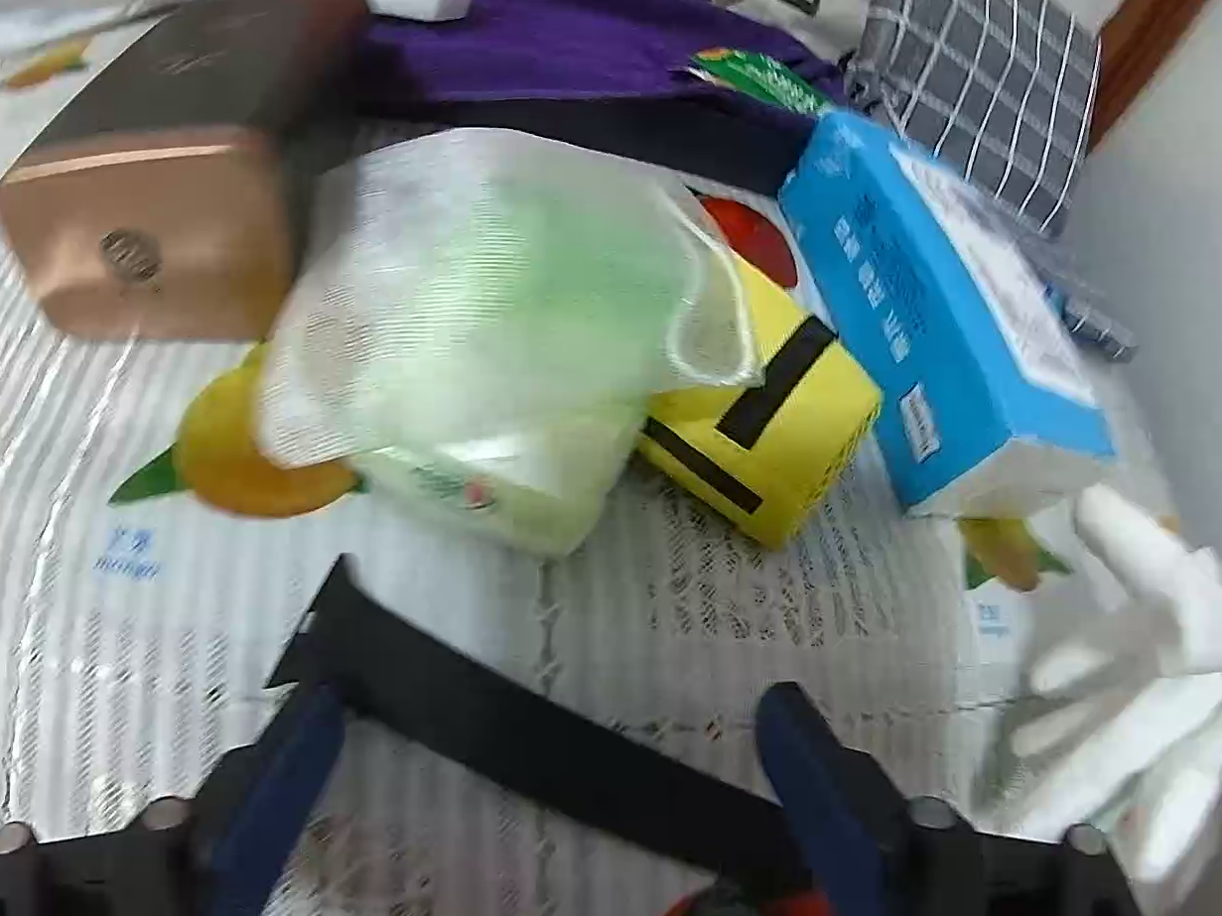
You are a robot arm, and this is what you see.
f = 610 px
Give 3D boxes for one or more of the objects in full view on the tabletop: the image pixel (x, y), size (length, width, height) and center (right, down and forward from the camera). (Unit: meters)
light green package: [541, 491]; [0.056, 0.024, 0.030]; [-0.024, 0.009, 0.124] m

